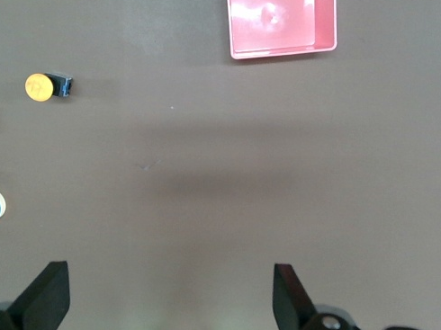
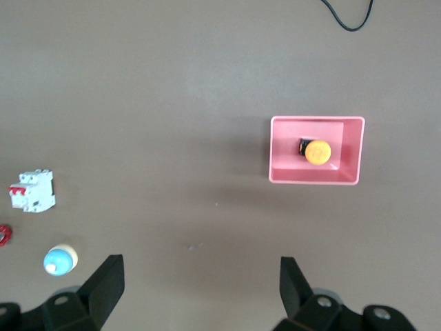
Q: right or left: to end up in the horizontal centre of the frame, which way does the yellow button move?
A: left
